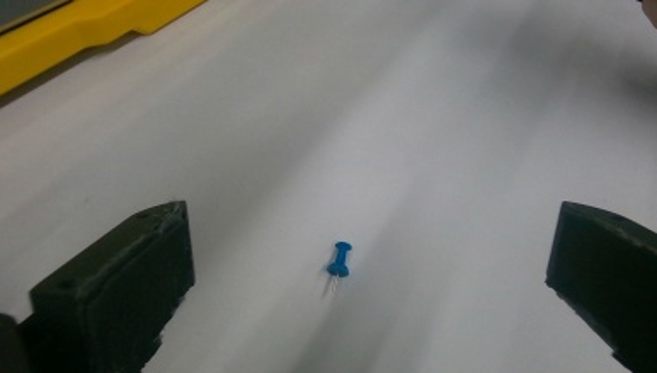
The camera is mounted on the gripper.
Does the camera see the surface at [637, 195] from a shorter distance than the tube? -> Tube not found.
What's the range from the camera to the blue pushpin? I need it in cm. -> 15.3
